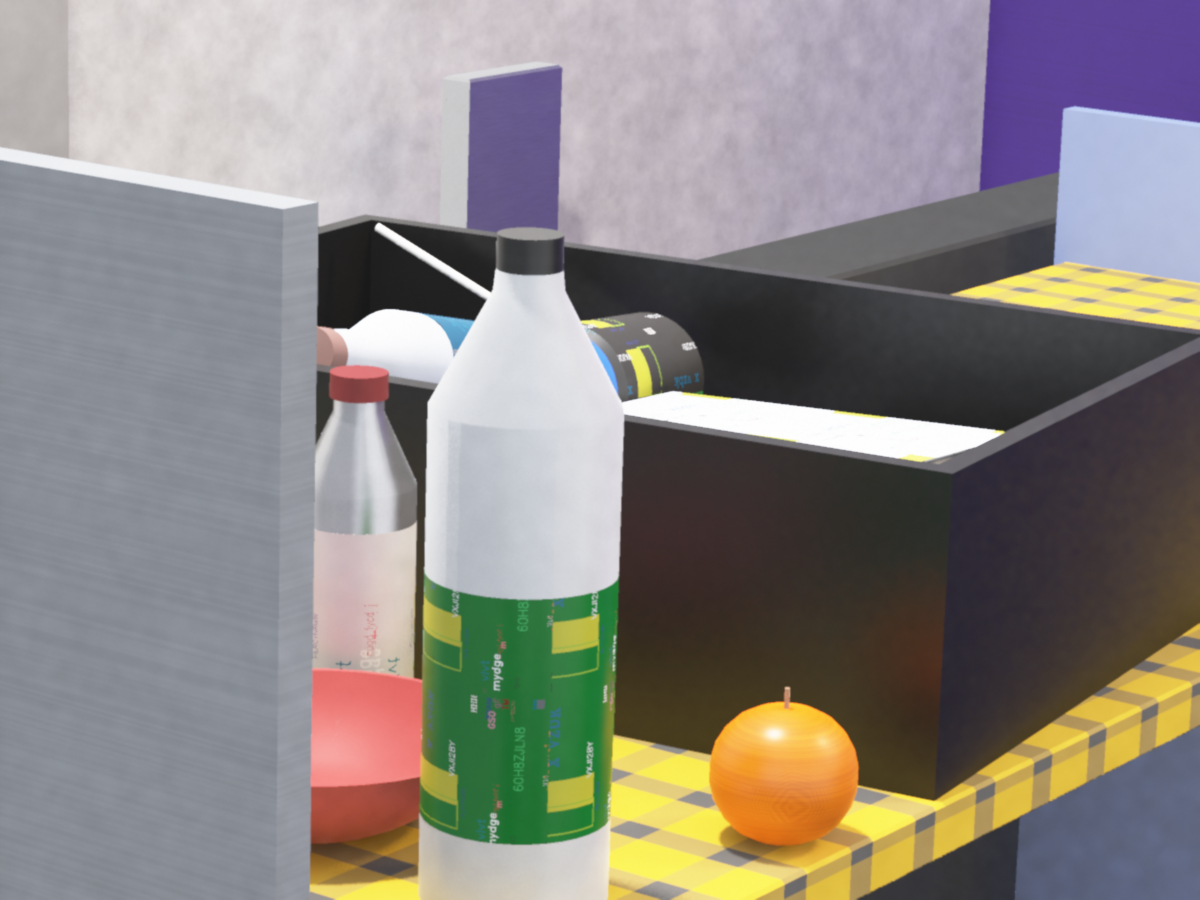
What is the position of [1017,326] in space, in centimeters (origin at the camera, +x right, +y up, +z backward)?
(24.9, 7.4, -222.8)

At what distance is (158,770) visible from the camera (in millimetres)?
1462

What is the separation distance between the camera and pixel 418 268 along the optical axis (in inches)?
95.63

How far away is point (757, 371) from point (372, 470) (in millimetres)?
477

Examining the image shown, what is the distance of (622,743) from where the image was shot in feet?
6.401

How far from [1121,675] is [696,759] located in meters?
0.294

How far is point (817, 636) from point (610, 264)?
522 millimetres

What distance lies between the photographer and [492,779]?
1676mm

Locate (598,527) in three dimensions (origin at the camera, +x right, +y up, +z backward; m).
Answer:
(-0.001, -0.034, -1.663)

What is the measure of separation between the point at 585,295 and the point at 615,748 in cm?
49.8

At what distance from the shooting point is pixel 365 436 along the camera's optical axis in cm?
190.0

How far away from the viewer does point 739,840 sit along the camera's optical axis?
1.814 meters

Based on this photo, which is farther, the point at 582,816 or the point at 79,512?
the point at 582,816

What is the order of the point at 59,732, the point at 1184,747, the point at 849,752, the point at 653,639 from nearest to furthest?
the point at 59,732, the point at 849,752, the point at 653,639, the point at 1184,747

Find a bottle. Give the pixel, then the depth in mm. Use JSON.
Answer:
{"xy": [363, 533], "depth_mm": 1899}

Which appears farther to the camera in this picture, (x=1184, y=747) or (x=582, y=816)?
(x=1184, y=747)

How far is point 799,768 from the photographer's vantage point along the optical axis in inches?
69.87

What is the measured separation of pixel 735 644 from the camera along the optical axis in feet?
6.288
